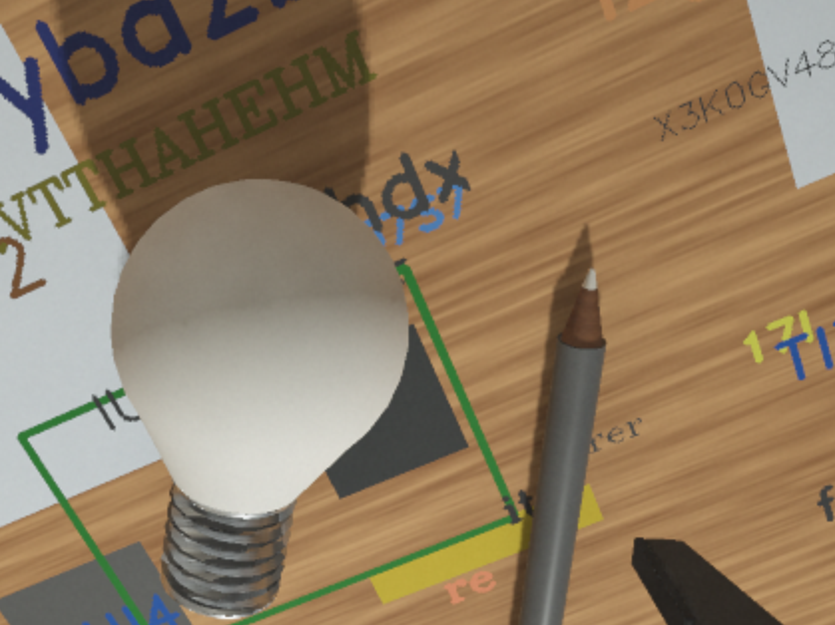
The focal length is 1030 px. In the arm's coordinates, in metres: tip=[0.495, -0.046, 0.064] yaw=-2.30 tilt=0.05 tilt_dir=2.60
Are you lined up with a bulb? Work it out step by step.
Bulb: at (252, 371)
Going straight down, the gripper lands at: (269, 407)
Error right in the picture ≈ -0.002 m
Error up in the picture ≈ 0.007 m
Picture right, in the arm's axes = (cos(yaw), sin(yaw)) = (cos(-2.30), sin(-2.30)) = (-0.666, -0.746)
Picture up, in the arm's axes = (-sin(yaw), cos(yaw)) = (0.746, -0.666)
Move = error right · picture right + error up · picture up = -0.002 · (-0.666, -0.746) + 0.007 · (0.746, -0.666) = (0.007, -0.003) m
New position = tip + move = (0.495, -0.046) + (0.007, -0.003) = (0.502, -0.049) m
Length of the move = √(0.007² + (-0.003)²) = 0.008 m
Lined up (within 0.02 m)? 0.008 < 0.02, so yes
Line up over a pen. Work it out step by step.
Pen: at (555, 518)
Going straight down, the gripper lands at: (269, 407)
Error right in the picture ≈ 0.064 m
Error up in the picture ≈ -0.052 m
Picture right, in the arm's axes = (cos(yaw), sin(yaw)) = (cos(-2.30), sin(-2.30)) = (-0.666, -0.746)
Picture up, in the arm's axes = (-sin(yaw), cos(yaw)) = (0.746, -0.666)
Move = error right · picture right + error up · picture up = 0.064 · (-0.666, -0.746) + (-0.052) · (0.746, -0.666) = (-0.081, -0.013) m
New position = tip + move = (0.495, -0.046) + (-0.081, -0.013) = (0.414, -0.059) m
Length of the move = √((-0.081)² + (-0.013)²) = 0.082 m
Lined up before the move (within 0.02 m)? 0.082 ≥ 0.02, so no
